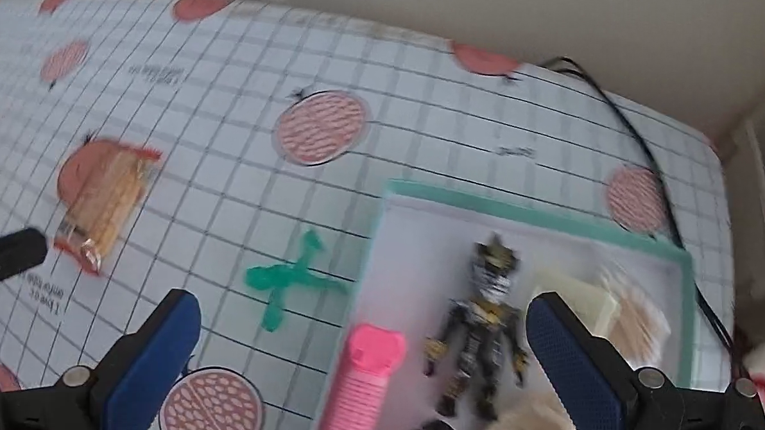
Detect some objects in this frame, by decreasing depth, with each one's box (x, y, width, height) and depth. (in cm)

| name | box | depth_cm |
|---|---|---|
| green plastic toy | [246, 229, 101, 103] | 23.2 |
| clear plastic packet | [54, 146, 106, 129] | 22.2 |
| robot action figure | [425, 234, 102, 186] | 19.1 |
| clear plastic packet | [599, 255, 72, 114] | 18.2 |

